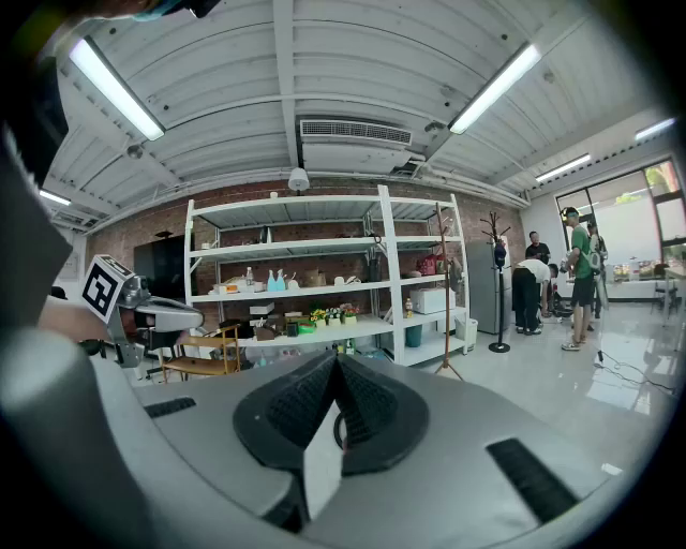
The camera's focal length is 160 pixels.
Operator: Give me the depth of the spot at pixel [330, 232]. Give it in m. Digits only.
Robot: 2.05
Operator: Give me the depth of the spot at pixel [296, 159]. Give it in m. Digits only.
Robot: 1.81
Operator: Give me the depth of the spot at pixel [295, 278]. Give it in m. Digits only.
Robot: 1.99
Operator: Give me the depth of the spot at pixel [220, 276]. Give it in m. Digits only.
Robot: 1.80
